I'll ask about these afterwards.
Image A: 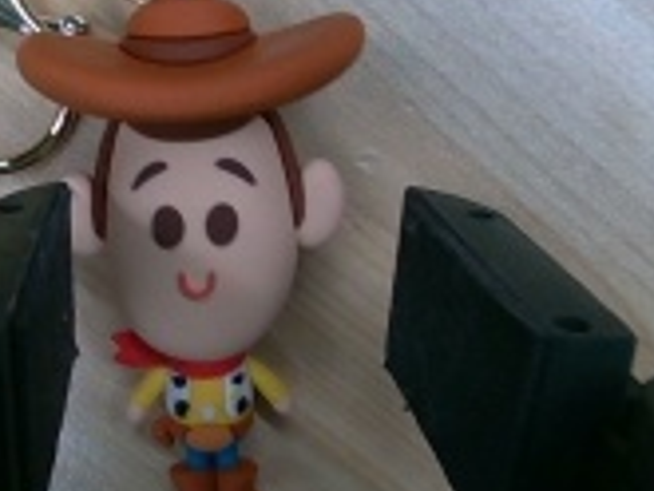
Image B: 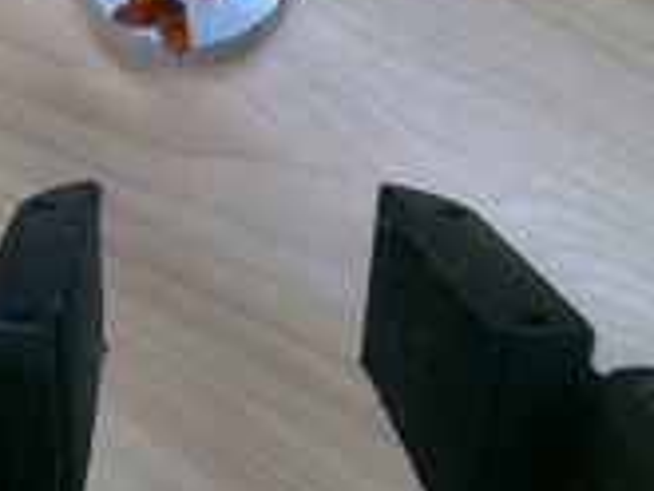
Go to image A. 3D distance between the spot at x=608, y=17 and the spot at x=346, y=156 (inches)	1.6
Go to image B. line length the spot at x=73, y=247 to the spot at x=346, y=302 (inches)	5.7
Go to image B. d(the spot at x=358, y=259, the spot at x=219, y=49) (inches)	2.6
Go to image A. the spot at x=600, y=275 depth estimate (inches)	5.2
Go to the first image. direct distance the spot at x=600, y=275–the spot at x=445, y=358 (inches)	2.0
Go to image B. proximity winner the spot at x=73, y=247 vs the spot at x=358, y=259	spot at x=73, y=247
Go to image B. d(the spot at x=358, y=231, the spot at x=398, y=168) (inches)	0.8
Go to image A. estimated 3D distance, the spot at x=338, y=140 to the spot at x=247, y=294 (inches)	1.6
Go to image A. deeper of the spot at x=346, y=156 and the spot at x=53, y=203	spot at x=346, y=156
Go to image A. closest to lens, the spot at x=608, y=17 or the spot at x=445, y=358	spot at x=445, y=358
